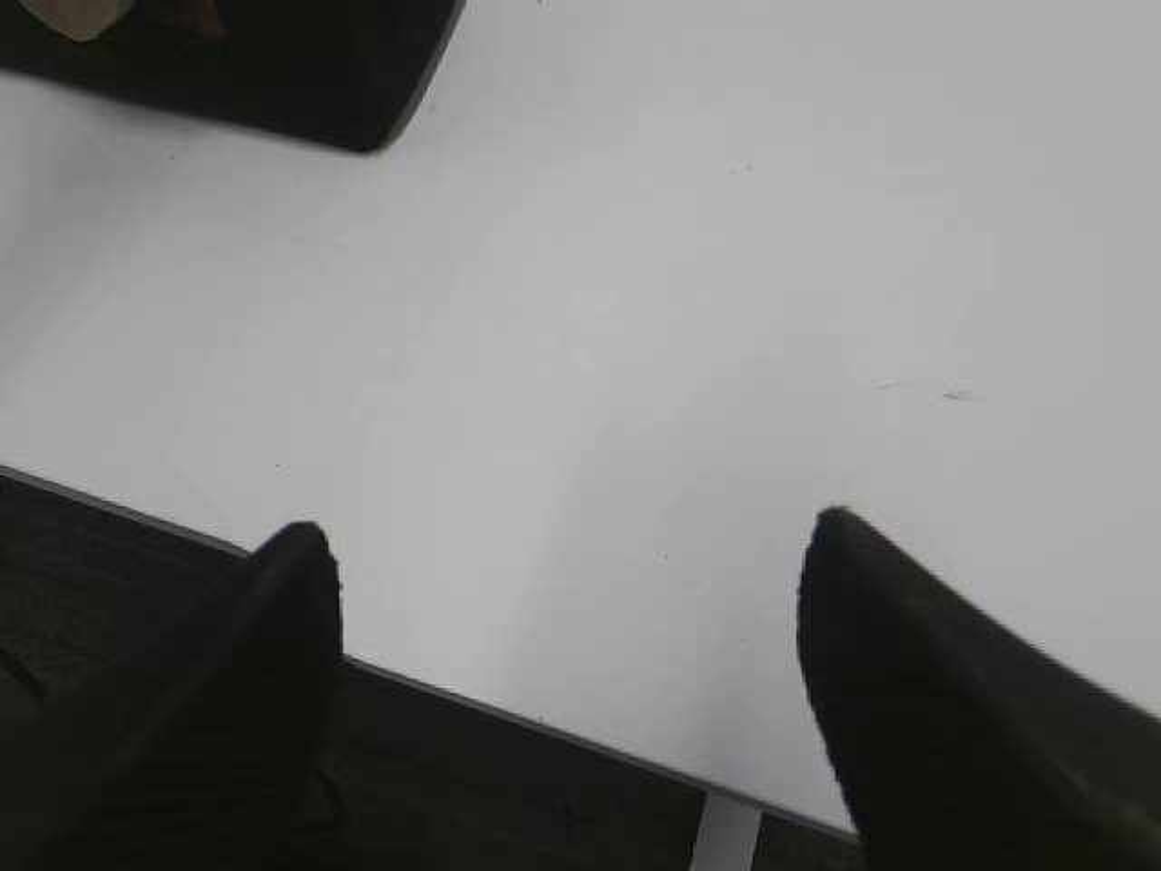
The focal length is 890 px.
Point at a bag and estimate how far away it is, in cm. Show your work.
Position in the image: (289, 62)
Opposite edges: (29, 77), (432, 77)
Span in the image = 432 - 29 = 403 px
Actual span: about 19.3 cm
Depth = focal length * actual span / span in the image = 890 * 19.3 / 403 = 42.6 cm
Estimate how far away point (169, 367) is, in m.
0.360
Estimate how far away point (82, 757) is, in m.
0.068
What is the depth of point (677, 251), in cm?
40.1
